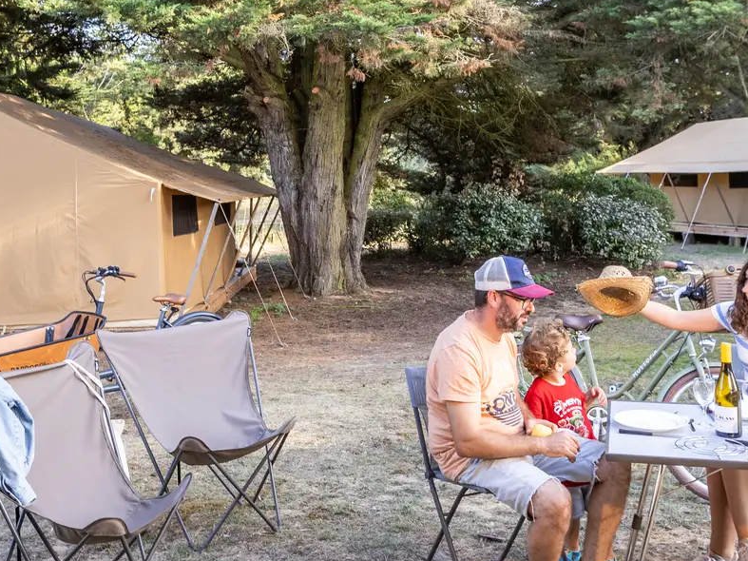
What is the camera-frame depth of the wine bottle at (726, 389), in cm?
293.8
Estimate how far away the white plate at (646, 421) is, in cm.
289.6
